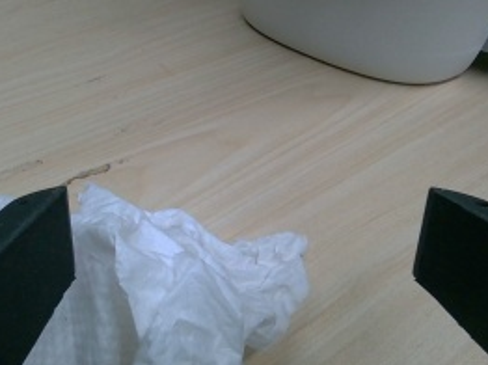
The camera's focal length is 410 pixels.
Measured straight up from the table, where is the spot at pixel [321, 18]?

Approximately 3.2 cm.

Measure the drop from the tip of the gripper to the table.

Approximately 6.1 cm.

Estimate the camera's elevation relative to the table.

Approximately 15.0 cm.

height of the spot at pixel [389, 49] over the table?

Approximately 2.4 cm.

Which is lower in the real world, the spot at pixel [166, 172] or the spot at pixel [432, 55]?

The spot at pixel [166, 172].

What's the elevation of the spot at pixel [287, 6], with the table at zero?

Approximately 3.2 cm.

